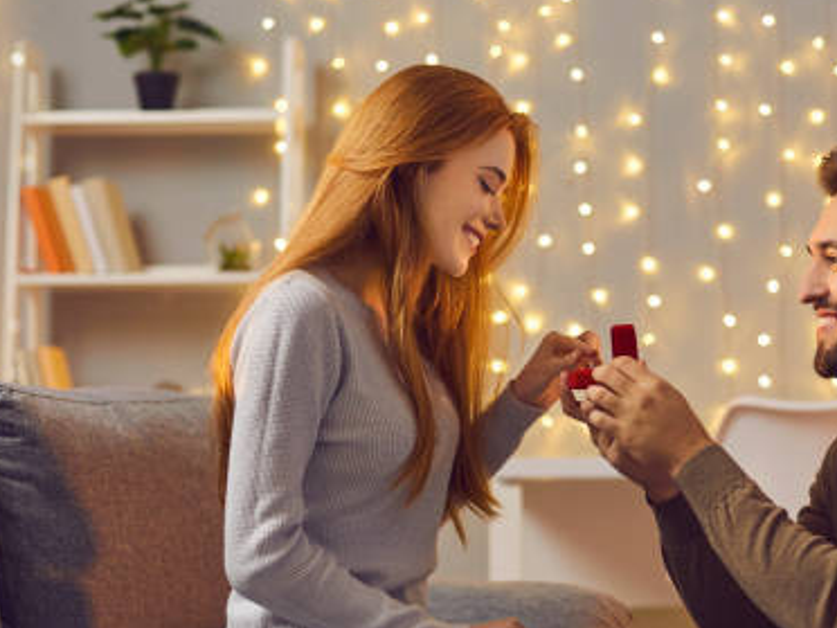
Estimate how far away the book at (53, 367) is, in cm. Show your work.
Endpoints: (55, 345), (55, 389)
Real size ≈ 10.3 cm
Size in the image = 389 − 345 = 44 px
Focal length ≈ 1370 px
Depth = focal length × real size ÷ size in the image = 1370 × 10.3 ÷ 44 = 320.7 cm
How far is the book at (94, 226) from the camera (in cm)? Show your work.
Endpoints: (77, 183), (107, 275)
Real size ≈ 22.9 cm
Size in the image = √((107 − 77)² + (275 − 183)²) = 97 px
Depth = focal length × real size ÷ size in the image = 1370 × 22.9 ÷ 97 = 323.4 cm
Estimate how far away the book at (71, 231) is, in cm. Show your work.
Endpoints: (57, 177), (88, 274)
Real size ≈ 24.1 cm
Size in the image = √((88 − 57)² + (274 − 177)²) = 102 px
Depth = focal length × real size ÷ size in the image = 1370 × 24.1 ÷ 102 = 323.7 cm
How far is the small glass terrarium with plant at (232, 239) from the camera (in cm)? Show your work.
Endpoints: (232, 213), (232, 272)
Real size ≈ 14.5 cm
Size in the image = 272 − 213 = 59 px
Depth = focal length × real size ÷ size in the image = 1370 × 14.5 ÷ 59 = 336.7 cm
